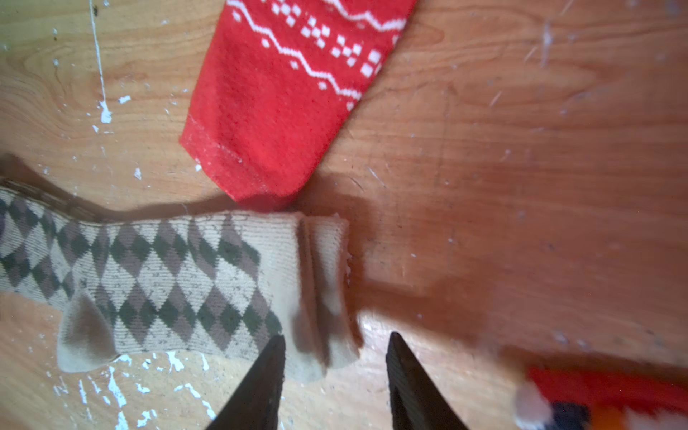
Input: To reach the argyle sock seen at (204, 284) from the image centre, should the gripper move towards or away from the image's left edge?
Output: towards
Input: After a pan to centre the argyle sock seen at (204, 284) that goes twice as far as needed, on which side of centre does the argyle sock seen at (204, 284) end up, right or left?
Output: right
